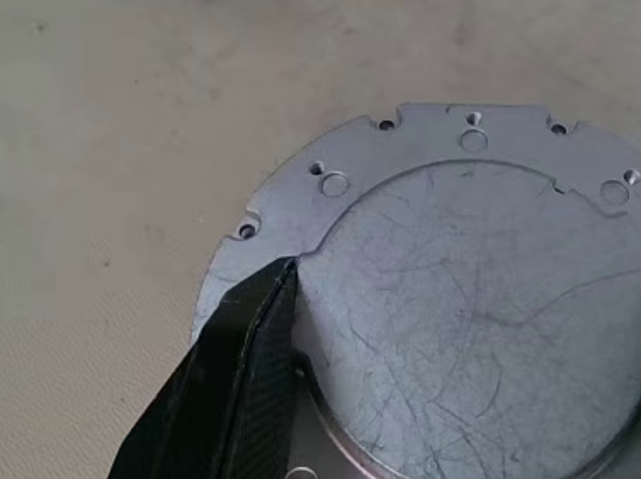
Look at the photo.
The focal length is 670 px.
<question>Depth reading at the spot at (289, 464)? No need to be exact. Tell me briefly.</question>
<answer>That's 96mm.</answer>
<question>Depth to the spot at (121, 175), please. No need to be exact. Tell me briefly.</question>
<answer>Roughly 160mm.</answer>
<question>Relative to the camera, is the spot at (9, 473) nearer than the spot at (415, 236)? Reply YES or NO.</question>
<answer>NO.</answer>
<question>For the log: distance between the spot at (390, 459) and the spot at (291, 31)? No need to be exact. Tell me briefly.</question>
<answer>They're about 120mm apart.</answer>
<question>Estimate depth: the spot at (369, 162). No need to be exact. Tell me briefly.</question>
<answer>It's 111mm away.</answer>
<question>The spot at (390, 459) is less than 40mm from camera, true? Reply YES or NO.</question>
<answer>NO.</answer>
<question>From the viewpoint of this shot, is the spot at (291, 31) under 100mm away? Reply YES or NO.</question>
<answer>NO.</answer>
